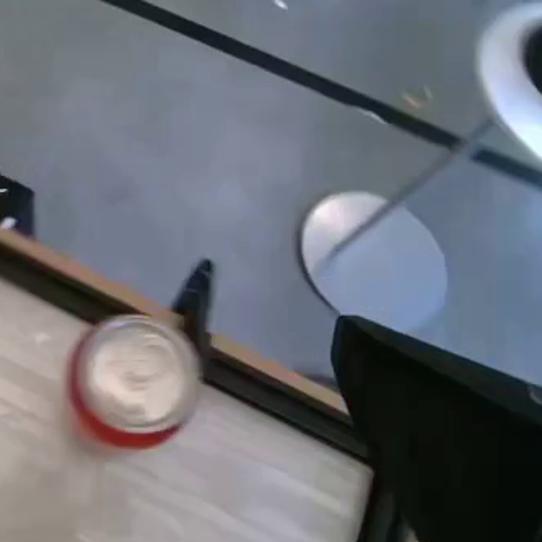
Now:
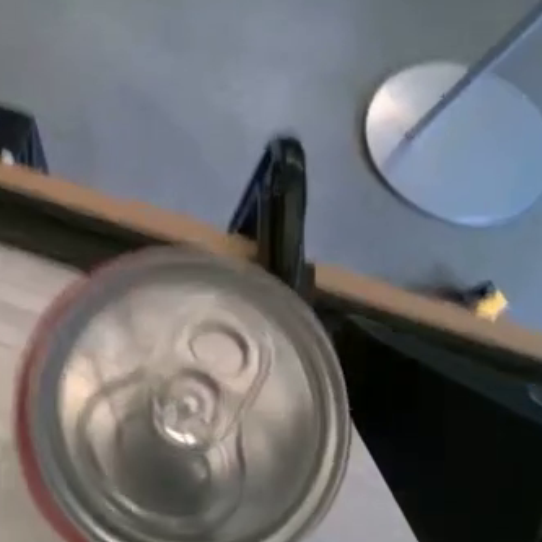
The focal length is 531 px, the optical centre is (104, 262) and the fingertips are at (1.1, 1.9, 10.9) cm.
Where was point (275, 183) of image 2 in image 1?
[197, 285]
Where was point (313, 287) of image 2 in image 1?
[209, 347]
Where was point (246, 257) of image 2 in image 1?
[176, 325]
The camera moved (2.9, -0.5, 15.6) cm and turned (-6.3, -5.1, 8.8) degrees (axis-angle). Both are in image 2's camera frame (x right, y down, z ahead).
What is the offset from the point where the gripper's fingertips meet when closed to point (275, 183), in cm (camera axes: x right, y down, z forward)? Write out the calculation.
Same point in image 1: (197, 285)
Lens distortion: small, but the shift is too small to rely on once the turn is undone
Depth by eye ≈ 21.2 cm
Right of the camera = (x − centre x) × depth ÷ focal length = (275 − 104) × 21.2 ÷ 531 = 6.8 cm
Down from the camera = (y − centre y) × depth ÷ focal length = (183 − 262) × 21.2 ÷ 531 = -3.2 cm
From the fingertips = (right, down, depth) − fingertips = (6.8, -3.2, 21.2) − (1.1, 1.9, 10.9) = (5.7, -5.1, 10.3) cm
Would closing now pinch that exact spot? no
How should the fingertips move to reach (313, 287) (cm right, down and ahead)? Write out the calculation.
Same point in image 1: (209, 347)
Lens distortion: small
Corrected for the turn = (209, 347) rotated by (6.3, 5.1, -8.8) degrees = (265, 268)
Parallax in x = 265 − 313 = -48 px
Pixels from centre = 265 − 104 = 161 px
Depth = (focal length × move right − pixels from centre × move ahead) ÷ parallax = (531 × 2.9 − 161 × 15.6) ÷ (-48) = (1539.9 − 2511.6) ÷ (-48) = -971.7 ÷ (-48) = 20.2 cm
Right of the camera = (x − centre x) × depth ÷ focal length = (313 − 104) × 20.2 ÷ 531 = 8.0 cm
Down from the camera = (y − centre y) × depth ÷ focal length = (287 − 262) × 20.2 ÷ 531 = 1.0 cm
From the fingertips = (right, down, depth) − fingertips = (8.0, 1.0, 20.2) − (1.1, 1.9, 10.9) = (6.9, -0.9, 9.3) cm
Would closing now pinch that exact spot? no
